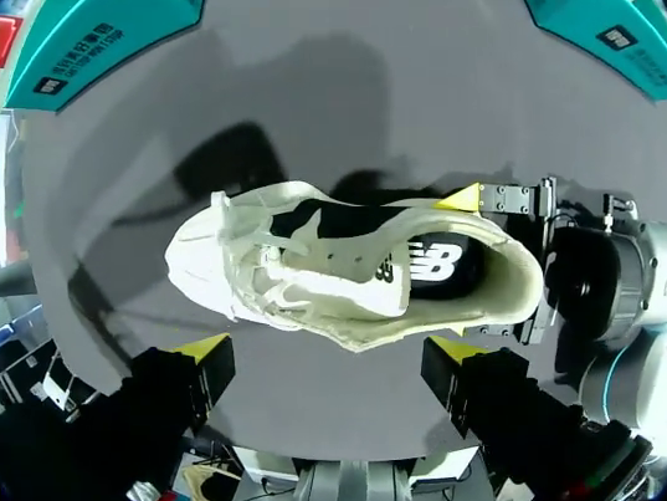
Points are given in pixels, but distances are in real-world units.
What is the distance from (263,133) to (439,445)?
0.471 metres

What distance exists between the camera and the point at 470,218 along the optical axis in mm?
140

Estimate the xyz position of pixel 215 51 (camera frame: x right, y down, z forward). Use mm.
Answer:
(-125, -206, 196)

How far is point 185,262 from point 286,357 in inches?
5.92

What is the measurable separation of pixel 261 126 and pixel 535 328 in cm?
29.2

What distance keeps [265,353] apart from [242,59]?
313 mm

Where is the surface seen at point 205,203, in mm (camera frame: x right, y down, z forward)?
(-127, -46, 237)

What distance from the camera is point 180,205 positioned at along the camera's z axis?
240 millimetres

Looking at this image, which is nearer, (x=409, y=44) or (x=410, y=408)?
(x=409, y=44)

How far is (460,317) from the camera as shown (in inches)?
5.89

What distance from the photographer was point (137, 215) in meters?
0.248

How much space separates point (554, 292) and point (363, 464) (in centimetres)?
68.0

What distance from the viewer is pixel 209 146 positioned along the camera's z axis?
0.222 m

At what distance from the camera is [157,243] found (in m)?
0.253

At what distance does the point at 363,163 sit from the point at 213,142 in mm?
146

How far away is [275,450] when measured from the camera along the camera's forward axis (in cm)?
32.6

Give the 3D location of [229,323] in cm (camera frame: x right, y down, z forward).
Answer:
(-11.6, 8.1, 26.8)

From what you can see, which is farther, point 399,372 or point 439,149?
point 399,372

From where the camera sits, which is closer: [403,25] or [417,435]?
[403,25]

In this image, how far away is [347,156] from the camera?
216 mm

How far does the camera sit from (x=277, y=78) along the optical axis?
20.2 centimetres
